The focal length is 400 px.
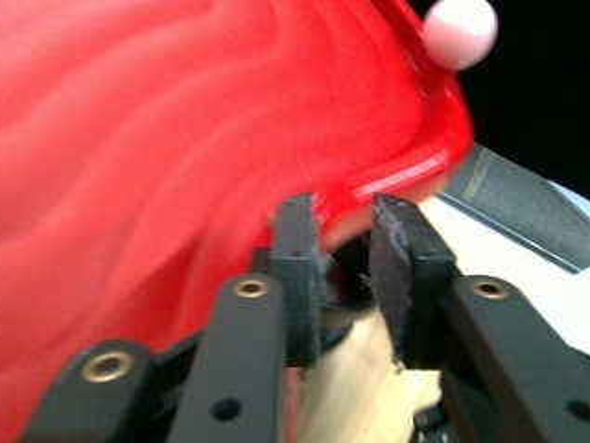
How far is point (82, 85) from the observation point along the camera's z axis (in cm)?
11.3

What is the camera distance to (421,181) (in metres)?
0.151

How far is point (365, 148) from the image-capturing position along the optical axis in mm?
161

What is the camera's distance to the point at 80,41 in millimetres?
115

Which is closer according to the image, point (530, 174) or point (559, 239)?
point (559, 239)

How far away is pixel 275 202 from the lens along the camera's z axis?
135 mm

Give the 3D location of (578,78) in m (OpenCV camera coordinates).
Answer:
(0.500, -0.252, 0.688)

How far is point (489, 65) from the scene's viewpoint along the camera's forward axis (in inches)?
31.68

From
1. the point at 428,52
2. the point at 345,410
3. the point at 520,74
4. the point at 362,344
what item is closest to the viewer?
the point at 428,52

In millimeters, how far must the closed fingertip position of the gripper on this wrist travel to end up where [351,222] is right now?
21

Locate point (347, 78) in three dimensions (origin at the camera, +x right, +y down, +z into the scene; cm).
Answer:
(2.2, -6.0, 16.9)

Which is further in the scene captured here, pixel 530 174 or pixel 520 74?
pixel 530 174

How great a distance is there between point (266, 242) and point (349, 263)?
0.184 m

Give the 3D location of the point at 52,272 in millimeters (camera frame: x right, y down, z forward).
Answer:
(-60, 13, 100)

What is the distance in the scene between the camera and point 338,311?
0.260 meters

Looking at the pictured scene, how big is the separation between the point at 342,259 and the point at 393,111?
0.152m

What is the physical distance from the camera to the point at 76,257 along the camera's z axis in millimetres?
103

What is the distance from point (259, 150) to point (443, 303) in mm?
82

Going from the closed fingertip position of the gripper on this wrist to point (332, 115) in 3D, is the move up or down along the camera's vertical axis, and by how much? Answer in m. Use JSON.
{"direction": "up", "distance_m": 0.050}

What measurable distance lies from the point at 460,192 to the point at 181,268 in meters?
1.438

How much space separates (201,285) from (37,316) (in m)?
0.040

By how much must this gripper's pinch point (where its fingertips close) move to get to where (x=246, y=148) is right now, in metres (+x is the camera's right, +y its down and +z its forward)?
(-0.029, -0.032, 0.022)

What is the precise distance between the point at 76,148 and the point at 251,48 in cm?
7.2

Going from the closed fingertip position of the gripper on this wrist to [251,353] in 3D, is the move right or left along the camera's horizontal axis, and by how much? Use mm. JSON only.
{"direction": "left", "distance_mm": 18}

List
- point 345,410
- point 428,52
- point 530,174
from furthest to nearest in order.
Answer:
1. point 530,174
2. point 345,410
3. point 428,52

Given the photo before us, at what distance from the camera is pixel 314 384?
41.1cm

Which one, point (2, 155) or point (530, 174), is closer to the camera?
point (2, 155)
